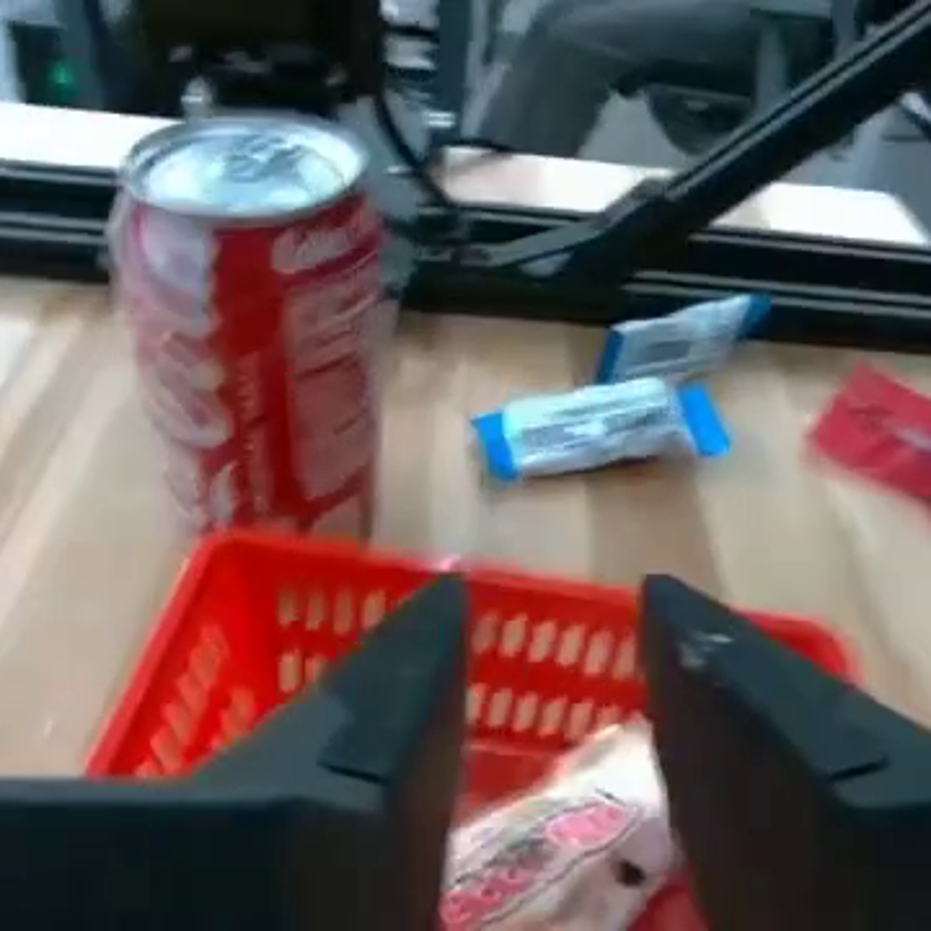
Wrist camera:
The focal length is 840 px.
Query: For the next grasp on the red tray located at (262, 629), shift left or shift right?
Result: left
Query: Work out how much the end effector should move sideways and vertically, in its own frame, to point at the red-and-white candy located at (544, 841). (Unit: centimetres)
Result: right: 0.2 centimetres, down: 8.1 centimetres
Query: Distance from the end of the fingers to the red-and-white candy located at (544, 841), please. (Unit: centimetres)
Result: about 9.3 centimetres
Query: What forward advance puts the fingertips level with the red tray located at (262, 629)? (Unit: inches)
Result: about 3.3 inches
